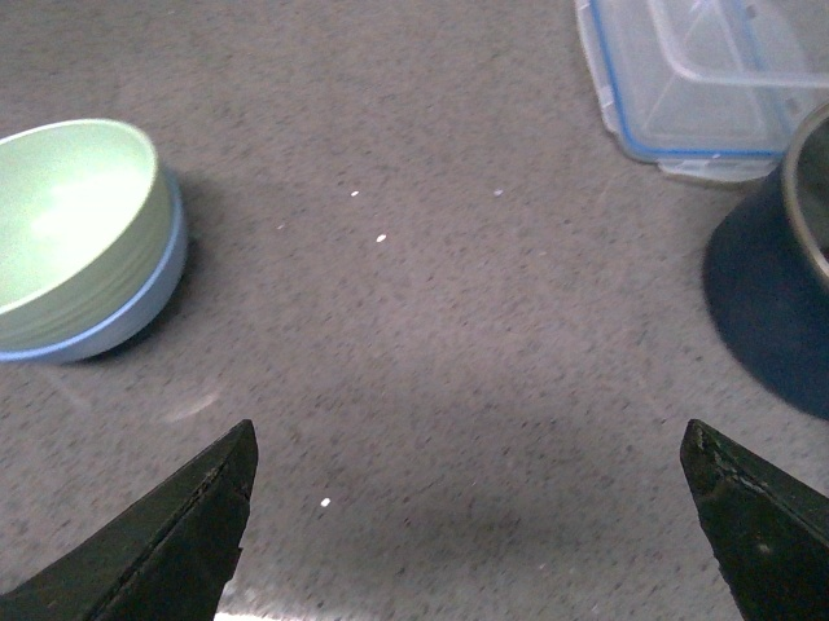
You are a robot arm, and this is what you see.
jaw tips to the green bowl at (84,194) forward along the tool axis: 20.6 cm
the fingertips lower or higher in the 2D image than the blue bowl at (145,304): Lower
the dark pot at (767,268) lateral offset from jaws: Right: 16.7 cm
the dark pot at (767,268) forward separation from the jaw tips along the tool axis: 15.8 cm
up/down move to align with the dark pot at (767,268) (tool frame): Down: 3.7 cm
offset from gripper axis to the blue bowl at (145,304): Left: 13.6 cm, down: 4.7 cm
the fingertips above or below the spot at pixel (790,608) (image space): Above
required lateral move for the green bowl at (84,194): Left
